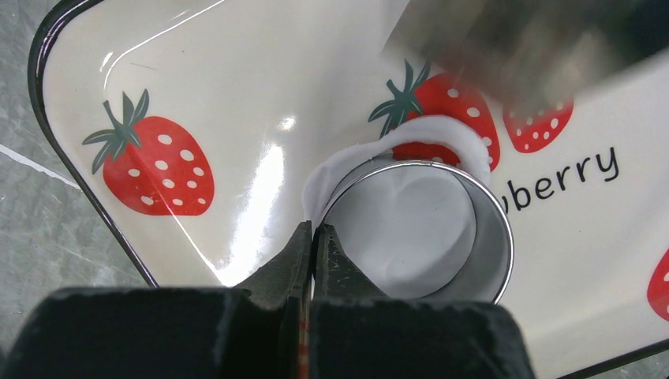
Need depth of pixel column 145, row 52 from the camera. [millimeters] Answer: Roughly 151 mm.
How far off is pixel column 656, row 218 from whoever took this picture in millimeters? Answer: Roughly 170 mm.
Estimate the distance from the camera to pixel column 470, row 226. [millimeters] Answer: Roughly 157 mm.
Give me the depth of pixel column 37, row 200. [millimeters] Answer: Roughly 171 mm.
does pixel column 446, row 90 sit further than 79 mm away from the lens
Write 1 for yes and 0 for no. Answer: 1
